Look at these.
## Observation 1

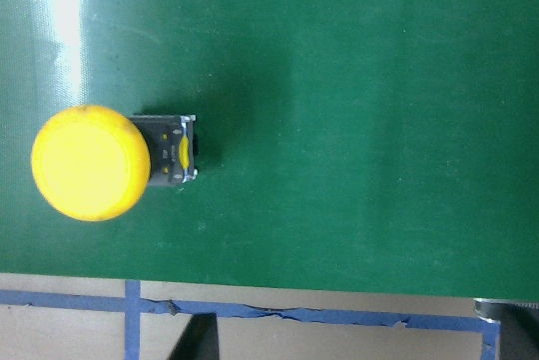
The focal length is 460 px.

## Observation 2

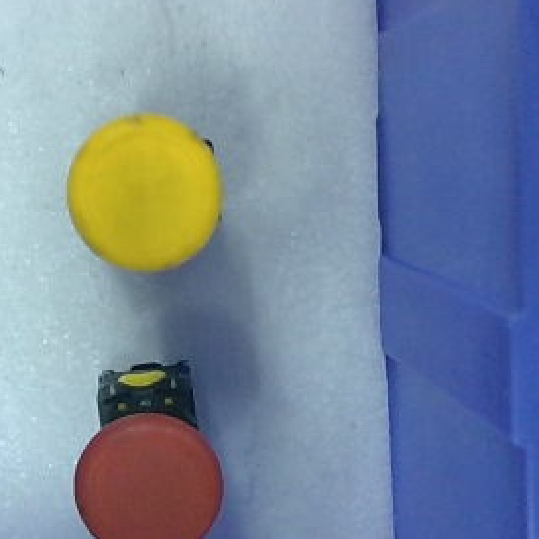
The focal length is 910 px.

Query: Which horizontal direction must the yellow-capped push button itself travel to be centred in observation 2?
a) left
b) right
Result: b)
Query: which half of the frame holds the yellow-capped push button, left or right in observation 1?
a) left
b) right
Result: a)
